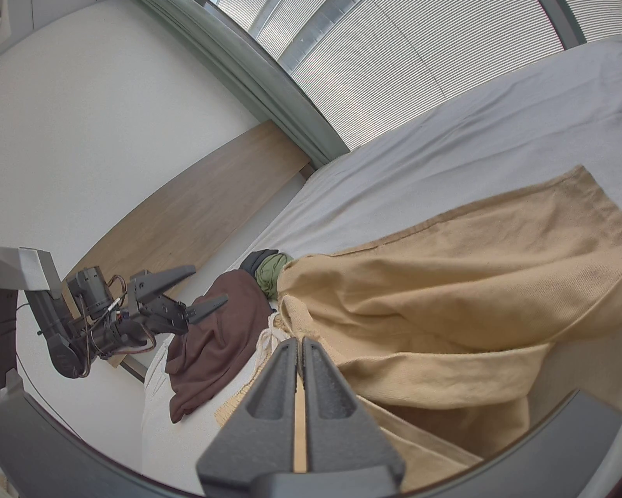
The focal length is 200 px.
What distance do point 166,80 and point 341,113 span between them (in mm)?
1092

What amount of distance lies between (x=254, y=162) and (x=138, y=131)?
65.1cm

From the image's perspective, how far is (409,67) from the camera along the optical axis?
2.206 ft

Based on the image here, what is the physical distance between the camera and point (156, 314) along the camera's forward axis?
0.203 meters

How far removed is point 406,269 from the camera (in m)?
0.162

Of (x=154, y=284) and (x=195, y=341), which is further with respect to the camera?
(x=195, y=341)

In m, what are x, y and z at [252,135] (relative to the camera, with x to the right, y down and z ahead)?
(-0.338, -0.657, 1.040)

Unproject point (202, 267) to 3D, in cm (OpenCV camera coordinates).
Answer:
(-47.5, 8.7, 81.6)

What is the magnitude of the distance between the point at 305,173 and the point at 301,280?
113.3 centimetres

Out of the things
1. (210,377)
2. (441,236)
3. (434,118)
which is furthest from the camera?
(434,118)

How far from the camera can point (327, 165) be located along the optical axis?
3.722 ft

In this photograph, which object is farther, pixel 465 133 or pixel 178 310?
pixel 465 133

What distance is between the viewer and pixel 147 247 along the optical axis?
0.674 m

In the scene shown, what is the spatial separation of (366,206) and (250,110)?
118.7 centimetres

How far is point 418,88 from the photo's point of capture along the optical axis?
0.728 metres

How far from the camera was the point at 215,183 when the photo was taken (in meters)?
0.888

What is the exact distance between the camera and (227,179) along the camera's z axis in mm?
924

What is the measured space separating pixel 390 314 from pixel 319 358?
0.106 m

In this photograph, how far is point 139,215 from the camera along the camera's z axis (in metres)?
0.671

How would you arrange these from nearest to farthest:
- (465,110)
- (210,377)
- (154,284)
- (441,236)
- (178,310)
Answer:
(154,284), (441,236), (178,310), (210,377), (465,110)

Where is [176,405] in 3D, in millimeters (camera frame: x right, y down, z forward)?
(-228, 279, 257)

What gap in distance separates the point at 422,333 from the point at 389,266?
62mm

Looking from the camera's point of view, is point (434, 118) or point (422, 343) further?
point (434, 118)
